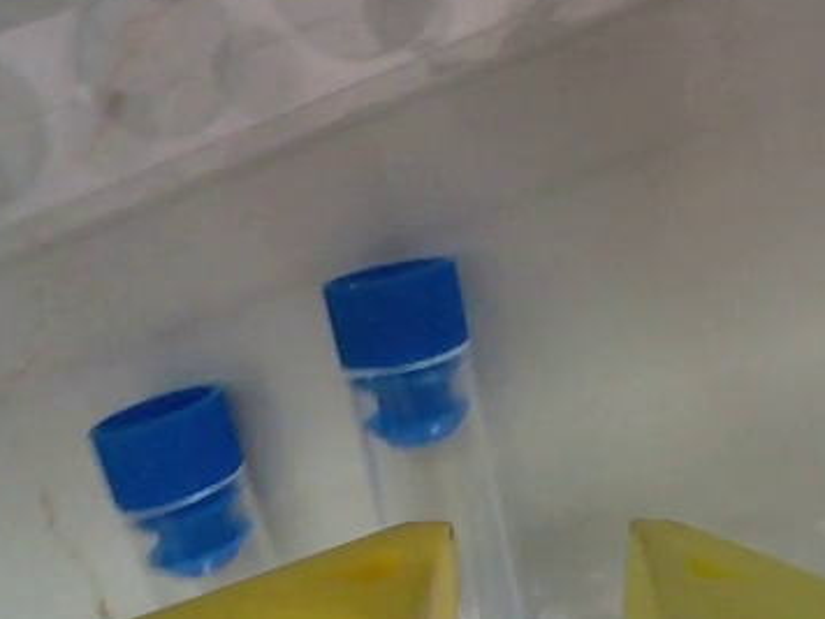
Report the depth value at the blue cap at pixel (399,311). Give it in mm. The camera is 101 millimeters from the blue cap at pixel (399,311).
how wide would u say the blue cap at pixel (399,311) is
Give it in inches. 0.6 inches, roughly.
